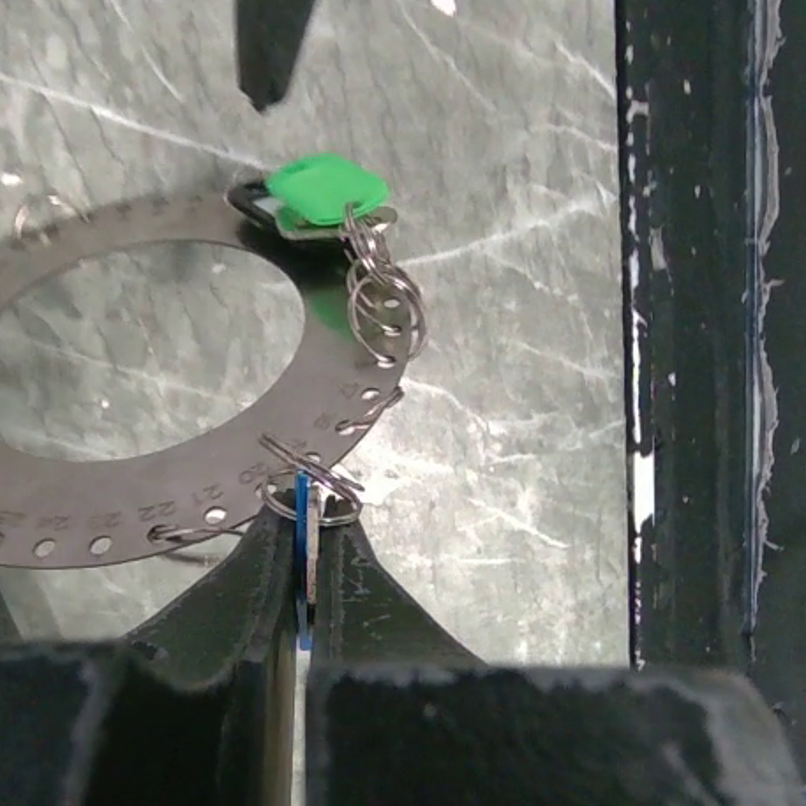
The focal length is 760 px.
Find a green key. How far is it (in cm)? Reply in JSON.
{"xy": [321, 180], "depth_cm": 20.1}
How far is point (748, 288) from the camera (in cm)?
32.6
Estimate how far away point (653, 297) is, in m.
0.313
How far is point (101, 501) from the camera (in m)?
0.154
